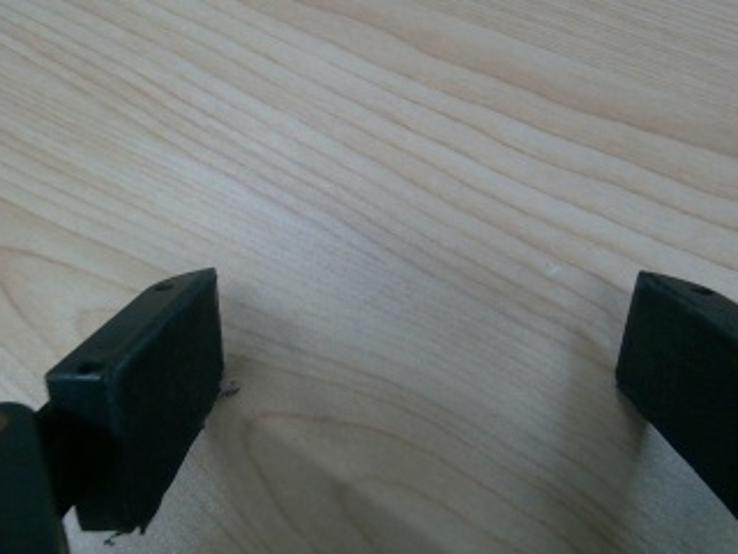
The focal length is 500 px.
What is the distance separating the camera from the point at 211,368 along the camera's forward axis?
94 millimetres

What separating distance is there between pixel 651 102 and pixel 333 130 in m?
0.09

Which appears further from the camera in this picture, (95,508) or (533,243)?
(533,243)

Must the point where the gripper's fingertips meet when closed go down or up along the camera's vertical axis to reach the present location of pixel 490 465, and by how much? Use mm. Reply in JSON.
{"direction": "down", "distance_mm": 31}

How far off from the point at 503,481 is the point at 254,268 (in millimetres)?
71

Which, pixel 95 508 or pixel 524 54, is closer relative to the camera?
pixel 95 508

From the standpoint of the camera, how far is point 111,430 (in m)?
0.06

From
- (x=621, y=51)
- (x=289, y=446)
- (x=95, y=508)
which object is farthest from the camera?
(x=621, y=51)

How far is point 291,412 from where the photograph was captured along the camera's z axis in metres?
0.10

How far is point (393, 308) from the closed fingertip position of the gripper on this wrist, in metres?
0.004

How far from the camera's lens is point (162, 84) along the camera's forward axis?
0.14 metres

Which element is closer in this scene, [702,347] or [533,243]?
[702,347]

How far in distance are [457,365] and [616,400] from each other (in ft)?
0.11

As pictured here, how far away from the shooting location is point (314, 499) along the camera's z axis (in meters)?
0.10

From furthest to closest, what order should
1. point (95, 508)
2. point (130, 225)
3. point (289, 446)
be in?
1. point (130, 225)
2. point (289, 446)
3. point (95, 508)

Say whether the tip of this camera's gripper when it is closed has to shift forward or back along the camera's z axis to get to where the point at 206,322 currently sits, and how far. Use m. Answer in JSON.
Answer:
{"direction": "back", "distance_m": 0.027}

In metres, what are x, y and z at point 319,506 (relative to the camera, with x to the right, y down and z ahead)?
(-0.010, 0.044, 0.096)

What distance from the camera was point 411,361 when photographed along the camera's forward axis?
108 mm

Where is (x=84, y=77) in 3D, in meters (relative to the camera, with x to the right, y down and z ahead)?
(-0.084, -0.059, 0.147)

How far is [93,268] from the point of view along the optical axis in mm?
119

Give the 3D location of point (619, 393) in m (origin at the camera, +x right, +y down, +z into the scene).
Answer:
(0.052, 0.024, 0.104)

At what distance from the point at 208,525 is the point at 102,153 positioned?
9.8 cm

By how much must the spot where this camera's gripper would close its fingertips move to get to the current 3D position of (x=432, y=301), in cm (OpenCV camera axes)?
(0.5, -0.1, 0.1)

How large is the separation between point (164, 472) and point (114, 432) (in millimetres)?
14

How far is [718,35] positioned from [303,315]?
15.0 centimetres

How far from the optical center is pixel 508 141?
0.13 meters

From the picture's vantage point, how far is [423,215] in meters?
0.12
